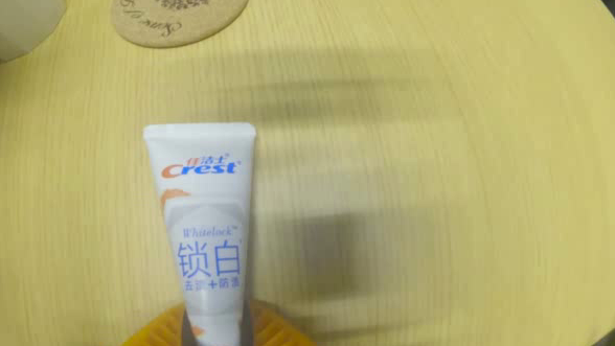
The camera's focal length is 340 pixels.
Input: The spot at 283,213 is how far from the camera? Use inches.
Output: 6.4
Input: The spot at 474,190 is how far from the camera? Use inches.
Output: 6.9
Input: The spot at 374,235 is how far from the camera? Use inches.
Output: 6.5
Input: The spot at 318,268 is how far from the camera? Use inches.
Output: 6.3
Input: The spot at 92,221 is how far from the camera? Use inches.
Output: 6.0
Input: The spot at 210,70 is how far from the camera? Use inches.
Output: 7.0
